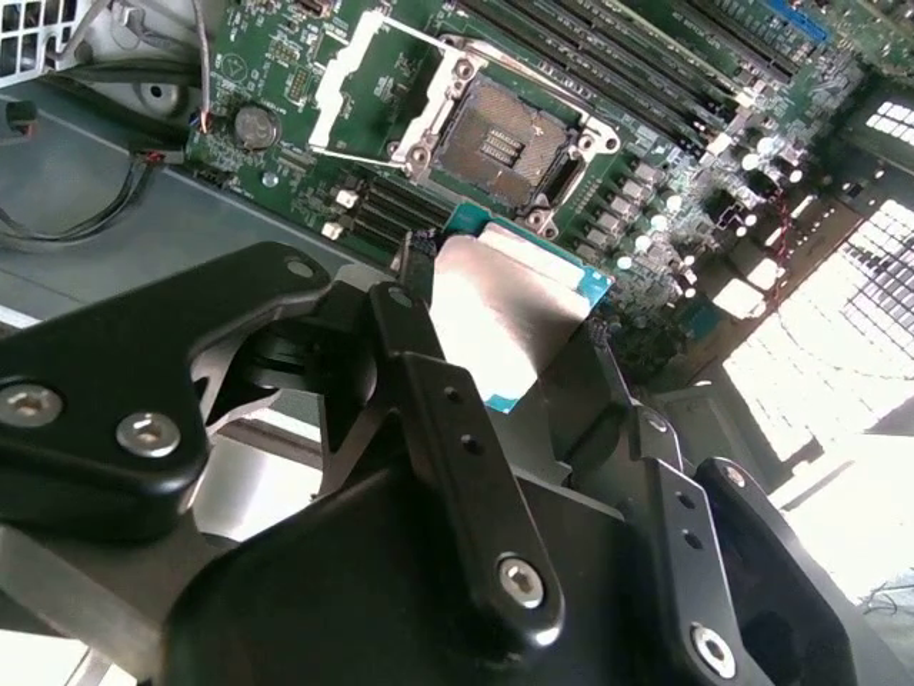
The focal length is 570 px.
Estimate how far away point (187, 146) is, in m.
0.291
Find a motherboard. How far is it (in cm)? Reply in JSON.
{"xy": [630, 135], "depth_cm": 28.2}
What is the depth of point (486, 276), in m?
0.142
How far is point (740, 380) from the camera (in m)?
0.300
